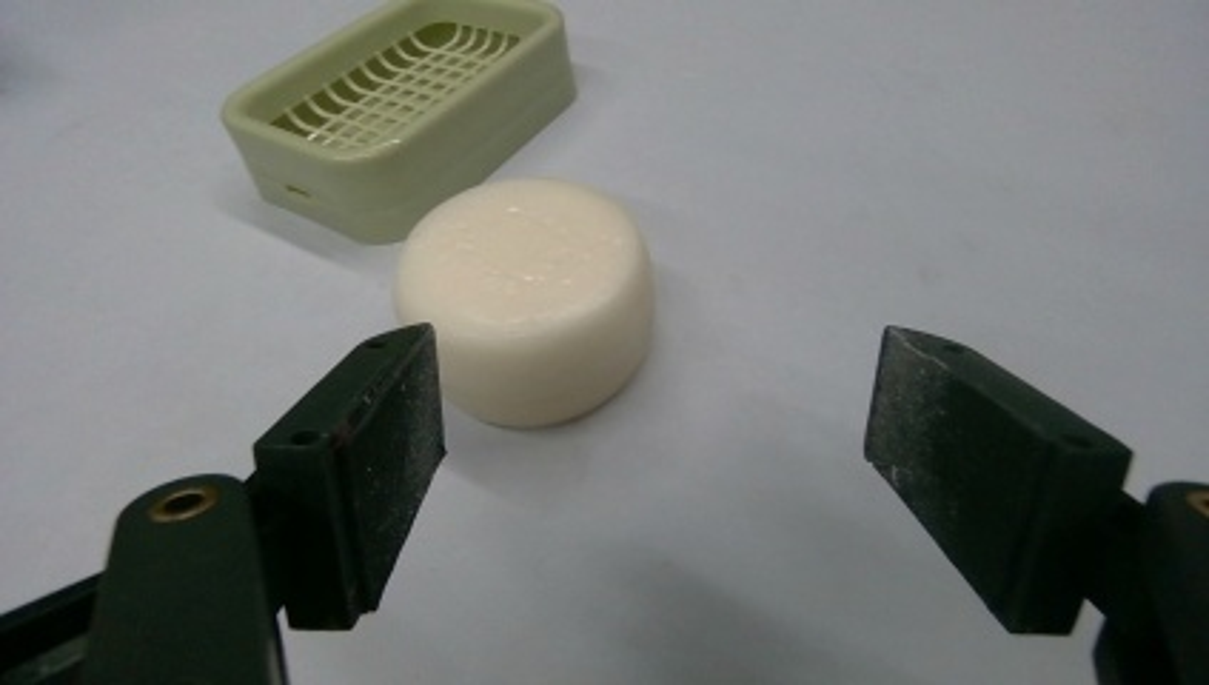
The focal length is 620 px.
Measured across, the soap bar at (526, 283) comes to 61 millimetres.
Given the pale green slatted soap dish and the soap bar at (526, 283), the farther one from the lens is the pale green slatted soap dish.
